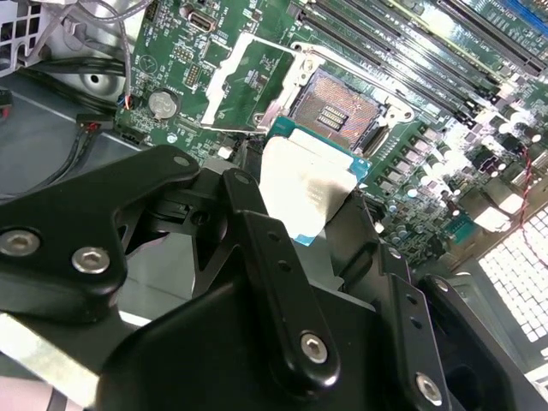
Where along the depth axis is the cpu cover at (x=220, y=85), counting from the camera?

I'd estimate 7.5in.

Work out how far the cpu cover at (x=220, y=85) is from the point at (x=292, y=330).

Estimated: 6.3in.

How far are the point at (x=480, y=21) and the point at (x=168, y=100) from each other?

I'd say 8.3in.

